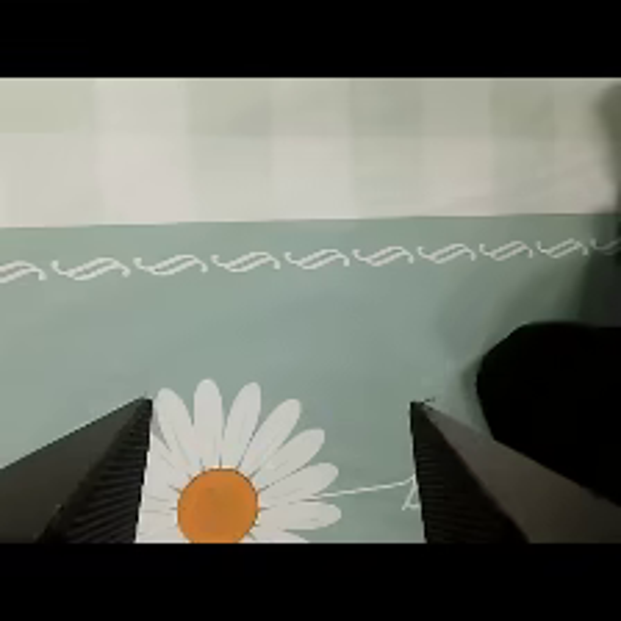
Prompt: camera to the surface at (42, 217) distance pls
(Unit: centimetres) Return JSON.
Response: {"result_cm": 28}

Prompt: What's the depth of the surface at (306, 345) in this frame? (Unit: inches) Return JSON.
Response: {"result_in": 12}

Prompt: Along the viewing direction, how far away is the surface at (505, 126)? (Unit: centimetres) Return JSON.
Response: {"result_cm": 34}

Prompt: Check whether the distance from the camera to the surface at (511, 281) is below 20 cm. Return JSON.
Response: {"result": false}

